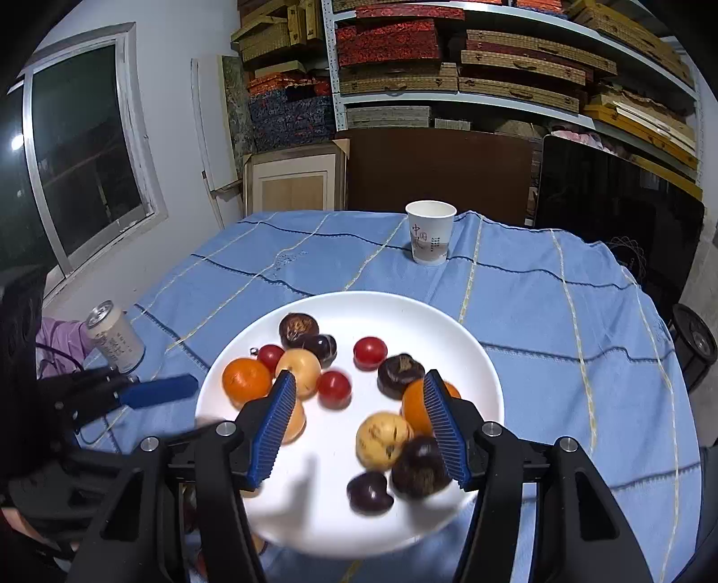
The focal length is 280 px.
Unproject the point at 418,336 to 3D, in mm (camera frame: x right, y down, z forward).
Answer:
(58, 30, 273)

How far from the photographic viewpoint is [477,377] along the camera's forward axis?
21.5cm

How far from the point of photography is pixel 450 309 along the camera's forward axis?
1.069 feet

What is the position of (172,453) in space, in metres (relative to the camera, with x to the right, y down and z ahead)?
(-0.061, 0.048, 0.065)

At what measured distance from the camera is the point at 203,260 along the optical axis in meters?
0.475

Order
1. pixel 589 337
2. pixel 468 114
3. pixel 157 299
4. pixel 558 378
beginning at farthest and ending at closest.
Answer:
pixel 468 114 > pixel 157 299 > pixel 589 337 > pixel 558 378

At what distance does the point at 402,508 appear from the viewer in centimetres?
15.3

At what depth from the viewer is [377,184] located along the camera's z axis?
1.191m

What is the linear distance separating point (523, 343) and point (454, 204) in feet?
3.280

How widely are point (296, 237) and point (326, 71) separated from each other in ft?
5.444

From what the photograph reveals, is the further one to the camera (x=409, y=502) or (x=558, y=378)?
(x=558, y=378)

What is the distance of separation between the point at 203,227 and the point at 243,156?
492 millimetres

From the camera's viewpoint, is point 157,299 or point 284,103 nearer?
point 157,299

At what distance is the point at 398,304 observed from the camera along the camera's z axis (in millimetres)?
291

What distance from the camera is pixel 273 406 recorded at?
0.300 feet

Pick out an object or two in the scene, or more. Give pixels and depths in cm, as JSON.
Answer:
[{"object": "blurred red tomato", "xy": [333, 389], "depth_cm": 21.0}]

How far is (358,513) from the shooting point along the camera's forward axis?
155mm

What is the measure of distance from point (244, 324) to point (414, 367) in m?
0.222
